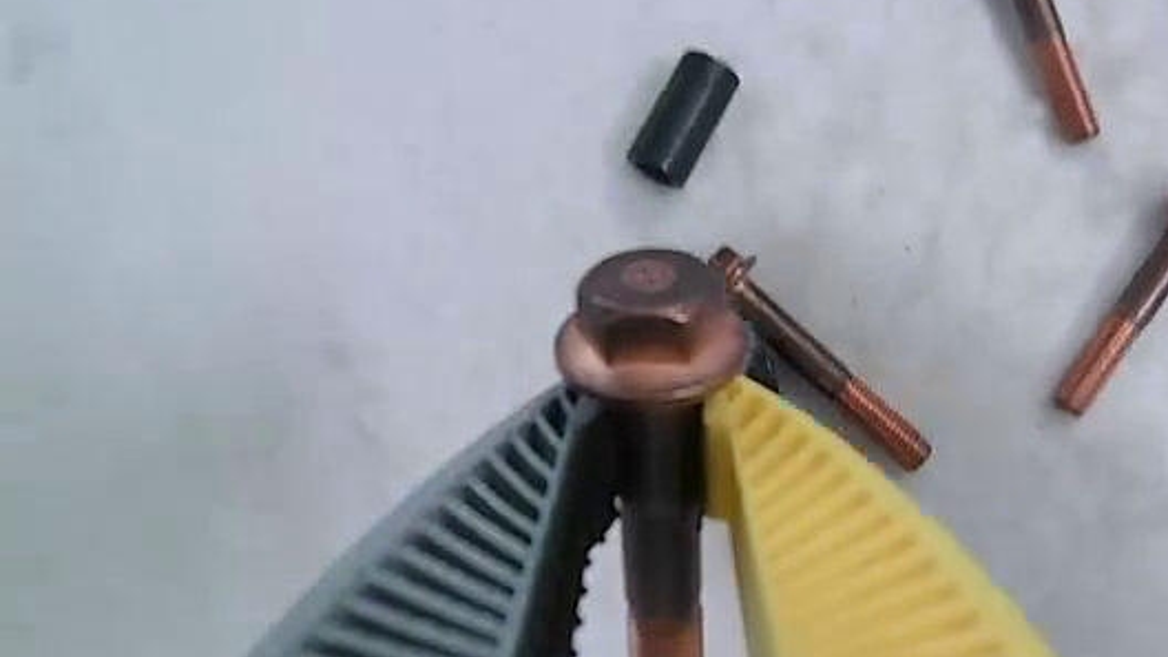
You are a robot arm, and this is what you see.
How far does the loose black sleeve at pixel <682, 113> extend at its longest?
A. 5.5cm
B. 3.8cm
B
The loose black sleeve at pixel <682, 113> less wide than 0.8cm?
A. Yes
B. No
B
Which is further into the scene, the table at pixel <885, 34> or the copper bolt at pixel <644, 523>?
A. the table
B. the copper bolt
A
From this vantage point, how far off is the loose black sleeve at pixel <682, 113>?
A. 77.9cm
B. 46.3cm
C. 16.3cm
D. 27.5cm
D
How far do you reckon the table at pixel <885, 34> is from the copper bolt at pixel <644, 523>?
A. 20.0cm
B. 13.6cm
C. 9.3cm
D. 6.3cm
A
